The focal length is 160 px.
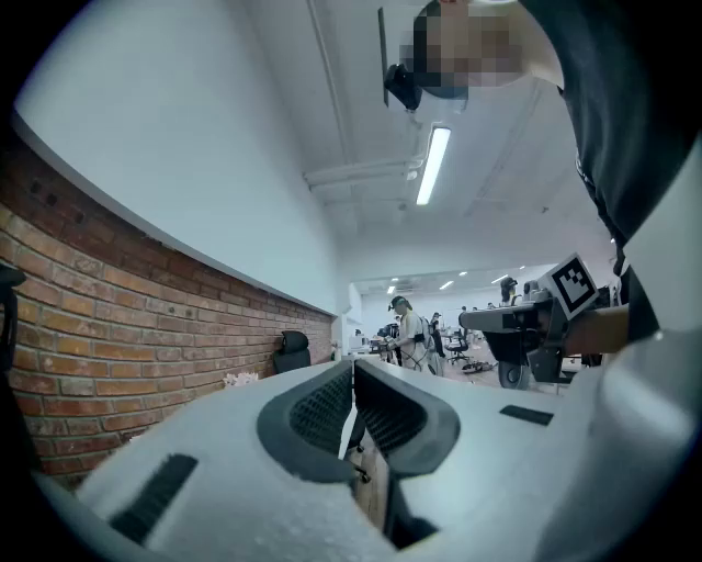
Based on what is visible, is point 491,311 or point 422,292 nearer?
point 491,311

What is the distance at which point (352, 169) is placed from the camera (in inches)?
64.95

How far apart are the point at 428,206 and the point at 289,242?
2.80 meters

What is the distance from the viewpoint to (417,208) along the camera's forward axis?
2.92 meters

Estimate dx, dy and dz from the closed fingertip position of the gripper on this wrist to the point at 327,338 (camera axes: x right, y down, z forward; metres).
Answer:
(-0.378, 0.908, 2.512)

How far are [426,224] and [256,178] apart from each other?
3309 millimetres

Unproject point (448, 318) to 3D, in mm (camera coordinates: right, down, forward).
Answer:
(2934, 1153, 4452)

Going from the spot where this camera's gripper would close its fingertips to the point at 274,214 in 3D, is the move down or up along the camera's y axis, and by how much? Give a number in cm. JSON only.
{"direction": "up", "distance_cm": 53.6}

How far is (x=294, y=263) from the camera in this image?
139.8 centimetres

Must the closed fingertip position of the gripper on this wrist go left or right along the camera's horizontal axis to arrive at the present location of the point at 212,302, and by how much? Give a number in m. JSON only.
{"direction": "left", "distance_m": 0.700}

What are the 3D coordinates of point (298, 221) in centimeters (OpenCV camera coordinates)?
(-50.5, -58.8, 154.7)

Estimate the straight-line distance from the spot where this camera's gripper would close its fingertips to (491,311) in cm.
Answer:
17.5

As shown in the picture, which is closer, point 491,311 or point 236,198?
point 491,311

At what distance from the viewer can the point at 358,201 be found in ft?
8.43

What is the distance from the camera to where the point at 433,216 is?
10.740 ft

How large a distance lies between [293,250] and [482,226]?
395.0 centimetres

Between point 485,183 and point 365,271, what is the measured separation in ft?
9.05

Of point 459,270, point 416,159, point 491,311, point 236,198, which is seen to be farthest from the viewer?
point 459,270

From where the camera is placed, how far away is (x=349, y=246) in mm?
3422

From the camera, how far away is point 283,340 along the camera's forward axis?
122.7cm

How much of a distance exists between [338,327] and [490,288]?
197.80 inches

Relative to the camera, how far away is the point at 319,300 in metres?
2.02

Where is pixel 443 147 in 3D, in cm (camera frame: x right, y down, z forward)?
(100.7, -142.9, 134.7)

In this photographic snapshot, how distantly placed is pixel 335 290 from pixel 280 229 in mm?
1841

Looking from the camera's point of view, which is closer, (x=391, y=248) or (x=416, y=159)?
(x=416, y=159)

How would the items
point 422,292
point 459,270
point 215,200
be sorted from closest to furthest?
point 215,200
point 459,270
point 422,292

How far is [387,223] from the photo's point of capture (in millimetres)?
3391
